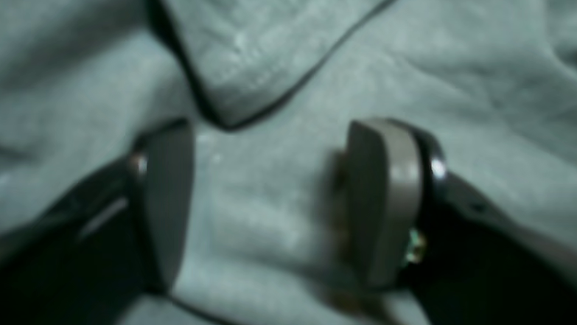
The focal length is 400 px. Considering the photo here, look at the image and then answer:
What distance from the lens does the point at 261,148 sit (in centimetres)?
12.1

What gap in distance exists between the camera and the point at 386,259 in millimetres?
89

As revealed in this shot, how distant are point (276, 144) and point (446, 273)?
0.06 metres

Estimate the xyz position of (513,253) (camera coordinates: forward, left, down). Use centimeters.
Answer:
(6.8, -3.7, 1.5)

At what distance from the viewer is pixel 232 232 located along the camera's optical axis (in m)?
0.11

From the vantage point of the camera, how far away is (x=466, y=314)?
0.08m

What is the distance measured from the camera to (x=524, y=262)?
0.214ft

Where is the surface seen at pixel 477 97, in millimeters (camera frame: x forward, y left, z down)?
(134, -62, -21)

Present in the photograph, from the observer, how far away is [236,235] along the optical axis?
112 mm

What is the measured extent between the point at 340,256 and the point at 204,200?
0.04 m

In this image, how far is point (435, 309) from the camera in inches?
3.44

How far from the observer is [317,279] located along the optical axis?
11.2 cm

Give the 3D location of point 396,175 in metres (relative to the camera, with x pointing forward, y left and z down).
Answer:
(0.082, -0.022, 0.003)

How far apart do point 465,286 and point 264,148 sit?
66mm

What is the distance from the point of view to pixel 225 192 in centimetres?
11.5

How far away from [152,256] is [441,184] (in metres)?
0.06
